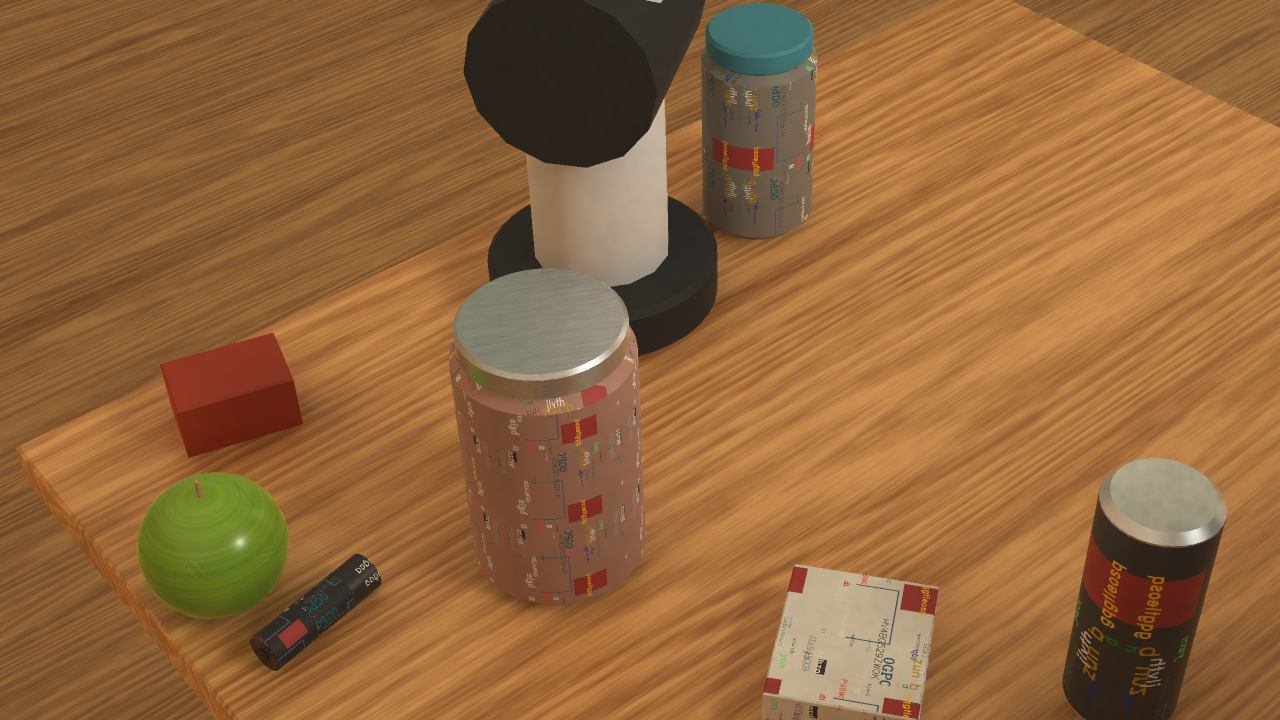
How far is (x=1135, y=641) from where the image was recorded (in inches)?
29.96

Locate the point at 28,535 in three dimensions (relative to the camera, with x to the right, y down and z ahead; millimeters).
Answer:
(-696, 200, 1970)

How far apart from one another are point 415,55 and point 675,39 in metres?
1.895

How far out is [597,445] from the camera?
81.1 centimetres

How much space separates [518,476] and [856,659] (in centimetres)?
18.0

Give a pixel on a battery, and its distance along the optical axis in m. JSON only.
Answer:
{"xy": [315, 612], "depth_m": 0.855}

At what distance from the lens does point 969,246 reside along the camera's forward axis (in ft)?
3.602

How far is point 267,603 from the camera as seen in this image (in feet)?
2.907

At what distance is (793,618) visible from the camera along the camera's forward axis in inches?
32.72

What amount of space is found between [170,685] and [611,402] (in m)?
1.147

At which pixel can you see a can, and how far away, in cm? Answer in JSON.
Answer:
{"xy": [1142, 590], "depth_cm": 74.0}

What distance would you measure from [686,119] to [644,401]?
164.3cm

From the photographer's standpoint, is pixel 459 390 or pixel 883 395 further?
pixel 883 395

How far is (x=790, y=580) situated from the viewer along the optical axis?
85.1 cm

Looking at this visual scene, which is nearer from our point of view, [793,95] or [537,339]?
[537,339]

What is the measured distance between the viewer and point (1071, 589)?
2.874 ft

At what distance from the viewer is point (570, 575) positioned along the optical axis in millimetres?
859

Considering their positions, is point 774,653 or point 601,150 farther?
point 601,150

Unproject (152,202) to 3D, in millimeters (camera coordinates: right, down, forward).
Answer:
(-695, -225, 2470)
